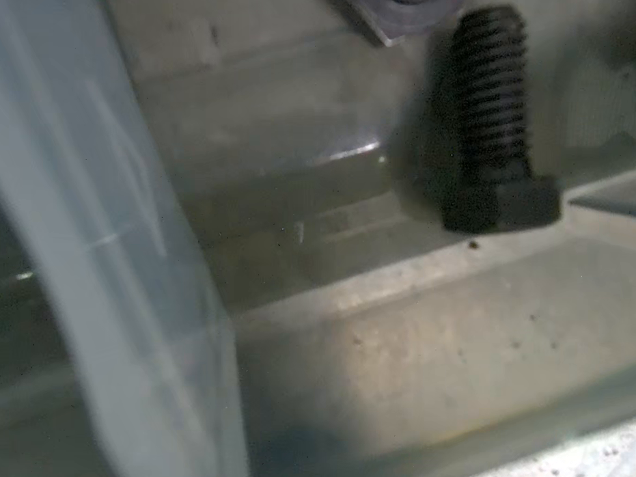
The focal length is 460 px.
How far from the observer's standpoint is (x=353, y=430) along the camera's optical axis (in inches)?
3.85

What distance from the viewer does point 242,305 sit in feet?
0.28

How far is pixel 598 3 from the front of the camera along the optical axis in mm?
88

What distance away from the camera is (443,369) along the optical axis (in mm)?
99

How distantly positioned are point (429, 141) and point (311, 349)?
43mm

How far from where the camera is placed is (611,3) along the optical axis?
8.9cm

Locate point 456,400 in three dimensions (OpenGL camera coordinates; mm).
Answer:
(31, -34, -101)

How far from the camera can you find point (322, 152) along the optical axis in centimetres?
8.3

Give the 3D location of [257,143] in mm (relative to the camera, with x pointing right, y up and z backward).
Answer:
(-10, 15, -80)

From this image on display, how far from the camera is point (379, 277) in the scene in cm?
9.0

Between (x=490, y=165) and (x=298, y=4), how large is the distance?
39 mm

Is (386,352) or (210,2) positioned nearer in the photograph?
(210,2)

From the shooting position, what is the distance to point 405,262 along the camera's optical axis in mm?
90

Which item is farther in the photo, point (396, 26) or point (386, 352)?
point (386, 352)

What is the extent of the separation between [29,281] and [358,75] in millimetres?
65

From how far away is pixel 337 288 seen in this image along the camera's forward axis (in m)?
0.09

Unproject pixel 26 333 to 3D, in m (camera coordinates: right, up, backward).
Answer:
(-0.051, -0.016, -0.078)

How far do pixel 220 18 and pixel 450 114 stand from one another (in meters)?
0.04

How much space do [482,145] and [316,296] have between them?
38 mm

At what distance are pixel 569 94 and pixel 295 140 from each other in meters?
0.05
